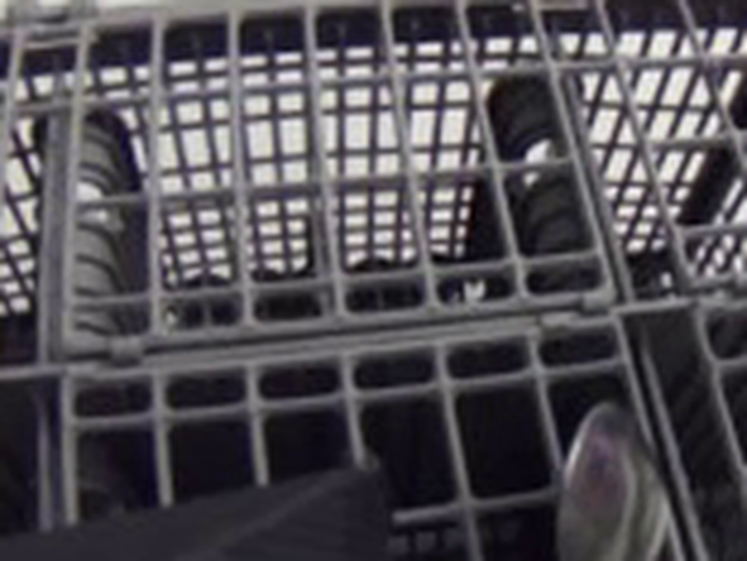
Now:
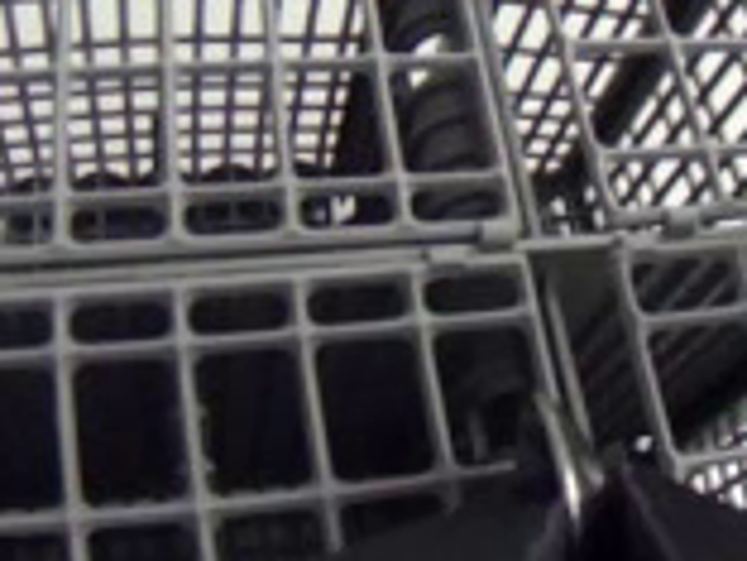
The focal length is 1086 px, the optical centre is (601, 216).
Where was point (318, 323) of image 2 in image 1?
[456, 378]
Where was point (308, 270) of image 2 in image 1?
[447, 337]
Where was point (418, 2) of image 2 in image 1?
[525, 114]
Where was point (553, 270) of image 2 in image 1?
[644, 328]
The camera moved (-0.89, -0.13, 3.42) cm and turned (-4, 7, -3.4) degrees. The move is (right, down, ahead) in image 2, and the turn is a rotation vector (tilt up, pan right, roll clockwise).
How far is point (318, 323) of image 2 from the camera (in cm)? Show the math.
In image 1: (456, 378)
Lens distortion: too large to triangulate
Depth ≈ 13.0 cm
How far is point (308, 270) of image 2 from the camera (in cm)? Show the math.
In image 1: (447, 337)
Lens distortion: small
Without the rotation = (447, 337) rotated by (4, -7, 3.4) degrees = (305, 249)
Parallax in y = 249 - 270 = -21 px
Pixels from centre = 249 - 216 = 33 px
Depth = (focal length · move down - pixels from centre · move ahead) / parallax = (1086 · (-0.13) - 33 · 3.42) / (-21) = (-141.18 - 112.86) / (-21) = -254.04 / (-21) = 12.1 cm
